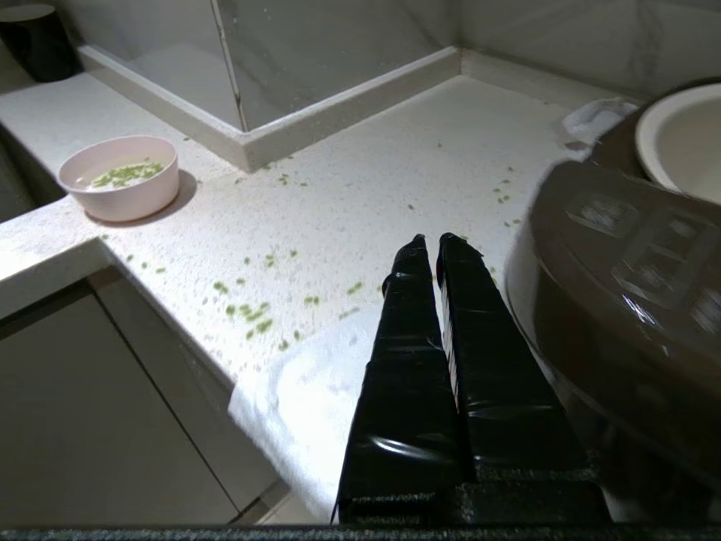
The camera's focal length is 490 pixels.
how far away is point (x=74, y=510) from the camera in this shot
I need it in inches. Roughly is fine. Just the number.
28
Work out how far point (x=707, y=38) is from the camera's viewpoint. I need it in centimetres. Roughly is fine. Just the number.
54
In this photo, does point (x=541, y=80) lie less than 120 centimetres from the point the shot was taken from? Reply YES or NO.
YES
